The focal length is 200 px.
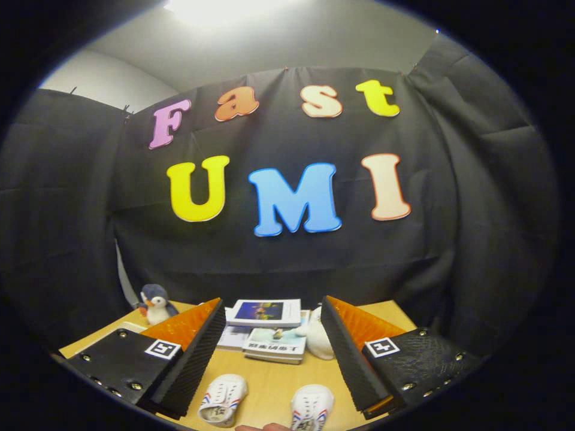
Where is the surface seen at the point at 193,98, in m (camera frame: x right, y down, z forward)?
(-0.547, -0.824, 0.885)

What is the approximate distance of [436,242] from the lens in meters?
0.66

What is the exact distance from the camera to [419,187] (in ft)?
2.31

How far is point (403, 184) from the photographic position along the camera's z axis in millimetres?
723

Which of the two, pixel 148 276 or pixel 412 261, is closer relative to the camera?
pixel 412 261

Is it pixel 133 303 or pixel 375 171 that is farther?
pixel 133 303

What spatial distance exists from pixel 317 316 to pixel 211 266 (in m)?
0.56

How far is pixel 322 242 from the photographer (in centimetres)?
75.3

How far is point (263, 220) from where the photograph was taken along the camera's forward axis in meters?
0.79

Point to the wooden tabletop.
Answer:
[269,383]

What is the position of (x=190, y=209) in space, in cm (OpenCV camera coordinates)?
(-45.0, -3.7, 83.5)

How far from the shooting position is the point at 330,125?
0.79 m

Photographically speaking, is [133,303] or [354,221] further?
[133,303]

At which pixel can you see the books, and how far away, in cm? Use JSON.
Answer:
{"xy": [269, 335], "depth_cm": 44.0}

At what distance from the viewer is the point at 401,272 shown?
688mm

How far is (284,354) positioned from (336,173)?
74.1cm

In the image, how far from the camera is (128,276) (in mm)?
931

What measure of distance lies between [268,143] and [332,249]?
22.84 inches

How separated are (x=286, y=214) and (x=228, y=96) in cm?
81.8
